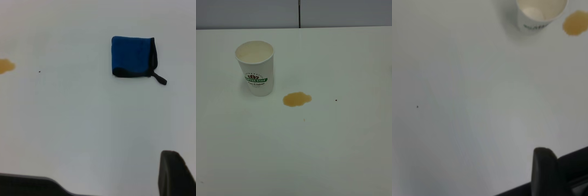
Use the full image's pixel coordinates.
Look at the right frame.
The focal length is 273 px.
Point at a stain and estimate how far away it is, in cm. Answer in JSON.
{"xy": [578, 22], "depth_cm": 58.8}
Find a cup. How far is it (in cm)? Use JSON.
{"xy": [540, 10], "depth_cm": 58.2}
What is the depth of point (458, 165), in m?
0.556
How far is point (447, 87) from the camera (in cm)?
57.4
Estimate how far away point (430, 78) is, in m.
0.576
